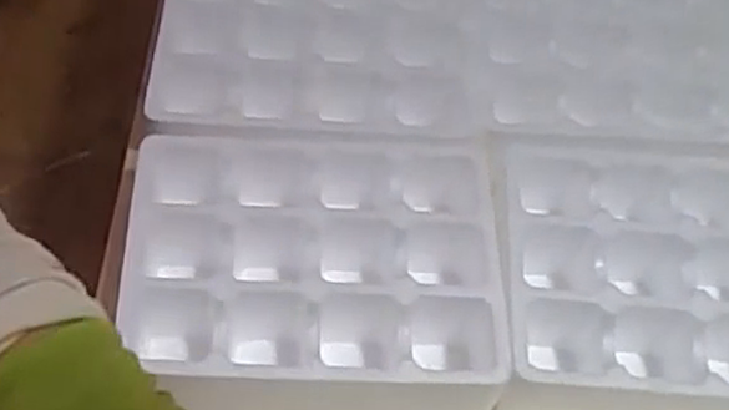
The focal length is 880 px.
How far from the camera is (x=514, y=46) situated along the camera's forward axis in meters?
0.701

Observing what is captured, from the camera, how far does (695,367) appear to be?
1.826 ft

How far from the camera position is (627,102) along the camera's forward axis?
0.675 m

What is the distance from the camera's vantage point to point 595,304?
1.854 feet

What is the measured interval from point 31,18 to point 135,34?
23.4 centimetres

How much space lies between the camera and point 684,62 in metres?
0.706

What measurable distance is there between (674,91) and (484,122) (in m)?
0.151

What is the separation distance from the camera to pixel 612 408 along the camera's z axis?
0.594 m

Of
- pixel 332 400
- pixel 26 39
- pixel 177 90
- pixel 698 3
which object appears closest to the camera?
pixel 332 400

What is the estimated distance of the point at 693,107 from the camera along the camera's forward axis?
0.674m

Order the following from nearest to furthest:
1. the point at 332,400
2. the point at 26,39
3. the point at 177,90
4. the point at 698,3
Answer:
the point at 332,400 → the point at 177,90 → the point at 698,3 → the point at 26,39

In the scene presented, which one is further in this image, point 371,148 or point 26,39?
point 26,39

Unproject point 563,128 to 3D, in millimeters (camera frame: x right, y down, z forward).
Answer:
(142, -53, 653)

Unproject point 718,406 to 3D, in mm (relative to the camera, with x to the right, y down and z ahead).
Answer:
(236, 136, 598)

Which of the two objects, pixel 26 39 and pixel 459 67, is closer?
pixel 459 67

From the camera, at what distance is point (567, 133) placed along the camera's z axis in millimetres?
651

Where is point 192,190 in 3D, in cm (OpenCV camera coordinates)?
(-11.6, -0.9, 59.2)

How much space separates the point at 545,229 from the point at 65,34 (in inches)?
55.37

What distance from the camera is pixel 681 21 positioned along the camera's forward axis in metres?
0.736

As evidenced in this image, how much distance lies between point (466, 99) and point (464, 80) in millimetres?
19

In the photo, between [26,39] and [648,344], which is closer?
[648,344]

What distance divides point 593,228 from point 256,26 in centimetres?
29.7

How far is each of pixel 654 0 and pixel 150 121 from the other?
41.6cm
